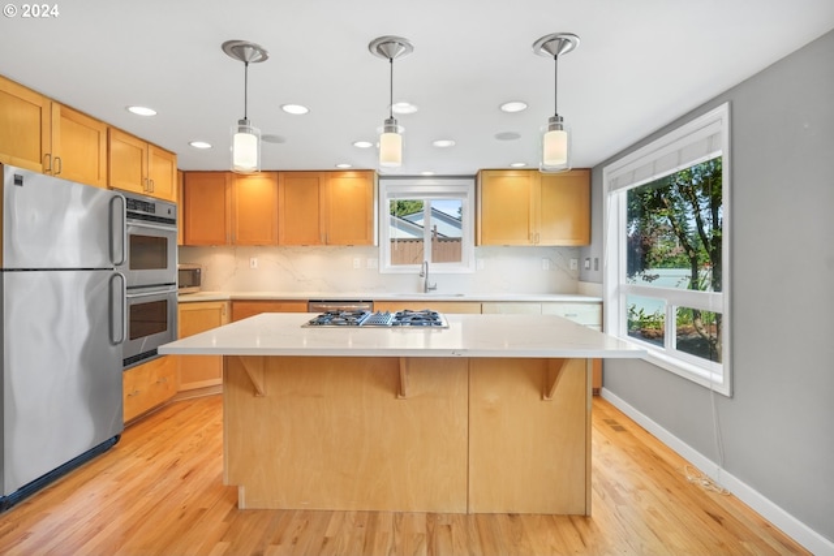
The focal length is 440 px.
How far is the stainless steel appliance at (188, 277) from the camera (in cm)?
413.3
